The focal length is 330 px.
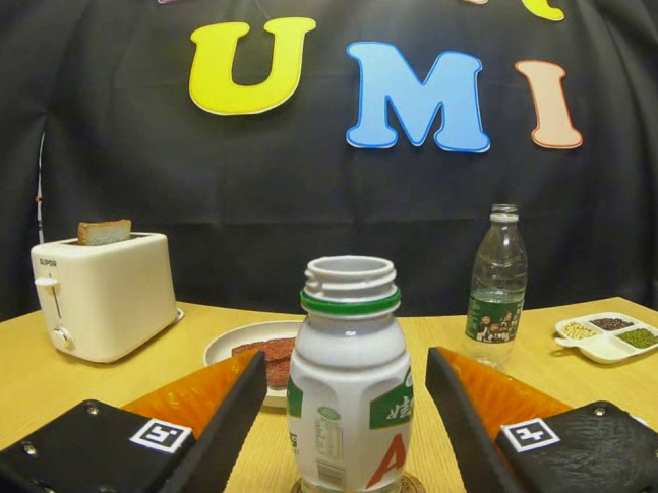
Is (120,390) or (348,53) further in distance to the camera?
(348,53)

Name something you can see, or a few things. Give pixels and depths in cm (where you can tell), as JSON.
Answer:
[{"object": "slice", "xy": [104, 232], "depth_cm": 38.7}, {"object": "divided dish", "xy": [609, 337], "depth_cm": 33.1}, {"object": "plate", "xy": [238, 340], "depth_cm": 39.9}, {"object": "clear water bottle", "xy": [496, 287]}, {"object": "toaster", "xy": [104, 297], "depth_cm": 31.7}]

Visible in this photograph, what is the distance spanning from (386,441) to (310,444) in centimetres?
3.3

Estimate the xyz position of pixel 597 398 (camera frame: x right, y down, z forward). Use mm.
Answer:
(276, 196, 229)

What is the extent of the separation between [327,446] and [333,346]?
5.6 cm

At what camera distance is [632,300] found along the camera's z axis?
2.151 feet

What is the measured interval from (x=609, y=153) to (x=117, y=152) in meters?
1.31

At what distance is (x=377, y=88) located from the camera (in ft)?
2.24

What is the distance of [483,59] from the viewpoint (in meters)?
0.66

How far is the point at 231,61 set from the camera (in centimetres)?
67.0

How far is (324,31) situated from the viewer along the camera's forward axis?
0.66m

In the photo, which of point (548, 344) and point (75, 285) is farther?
point (548, 344)

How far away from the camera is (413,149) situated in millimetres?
701

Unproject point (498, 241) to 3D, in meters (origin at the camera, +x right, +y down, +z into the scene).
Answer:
(0.175, -0.004, 0.314)

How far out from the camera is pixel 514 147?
0.69m

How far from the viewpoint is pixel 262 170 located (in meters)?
0.70

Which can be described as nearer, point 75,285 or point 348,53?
point 75,285

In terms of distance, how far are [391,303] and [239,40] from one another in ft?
2.82
